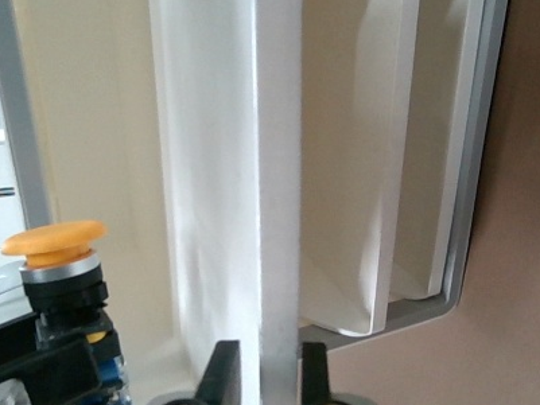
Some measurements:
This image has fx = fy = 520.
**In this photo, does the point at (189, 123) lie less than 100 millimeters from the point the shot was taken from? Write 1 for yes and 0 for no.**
0

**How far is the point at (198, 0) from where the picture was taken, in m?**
0.196 meters.

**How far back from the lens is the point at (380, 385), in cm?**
53.7 centimeters.

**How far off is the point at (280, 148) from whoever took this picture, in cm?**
13.0 centimeters.

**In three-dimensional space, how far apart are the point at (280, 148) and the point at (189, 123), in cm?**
12.4 centimeters.

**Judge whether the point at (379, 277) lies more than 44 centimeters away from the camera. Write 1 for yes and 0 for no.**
0

